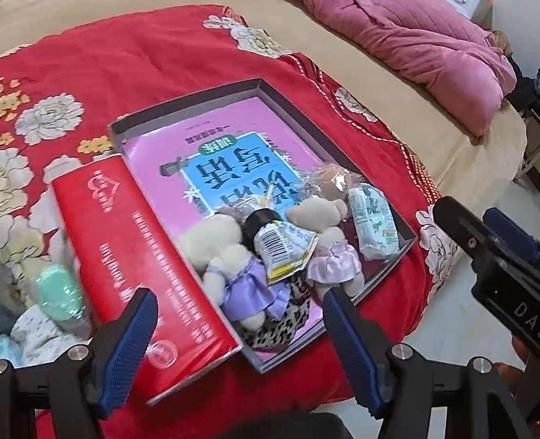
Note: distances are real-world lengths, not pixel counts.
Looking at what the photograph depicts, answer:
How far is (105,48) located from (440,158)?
62.3 cm

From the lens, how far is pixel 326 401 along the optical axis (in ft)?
0.980

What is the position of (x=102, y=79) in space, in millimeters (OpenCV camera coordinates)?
(-256, -219, 370)

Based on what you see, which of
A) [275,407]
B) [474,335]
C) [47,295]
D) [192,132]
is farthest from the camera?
[474,335]

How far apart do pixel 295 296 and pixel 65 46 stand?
0.571 m

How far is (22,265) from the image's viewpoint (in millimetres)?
218

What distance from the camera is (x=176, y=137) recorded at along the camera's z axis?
13.11 inches

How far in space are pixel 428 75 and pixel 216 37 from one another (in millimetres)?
452

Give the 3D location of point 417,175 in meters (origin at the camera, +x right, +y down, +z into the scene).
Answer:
(0.218, -0.062, 0.395)

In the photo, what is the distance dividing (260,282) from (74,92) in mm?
389

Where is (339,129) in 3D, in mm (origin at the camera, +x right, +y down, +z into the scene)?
(102, -127, 405)

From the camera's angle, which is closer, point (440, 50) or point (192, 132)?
point (192, 132)

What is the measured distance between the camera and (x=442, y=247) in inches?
14.06

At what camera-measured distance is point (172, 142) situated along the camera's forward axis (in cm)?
32.8

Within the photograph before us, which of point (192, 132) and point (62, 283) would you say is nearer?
point (62, 283)

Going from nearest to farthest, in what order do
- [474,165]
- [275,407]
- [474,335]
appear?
[275,407] < [474,165] < [474,335]

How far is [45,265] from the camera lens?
22.5 centimetres

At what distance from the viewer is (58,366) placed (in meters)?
0.062

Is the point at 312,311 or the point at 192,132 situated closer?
the point at 312,311

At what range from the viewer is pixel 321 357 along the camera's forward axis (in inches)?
10.21

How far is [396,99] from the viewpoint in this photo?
0.518 m

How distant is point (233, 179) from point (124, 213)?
15.2 cm

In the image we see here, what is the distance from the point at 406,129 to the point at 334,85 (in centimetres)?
14.8
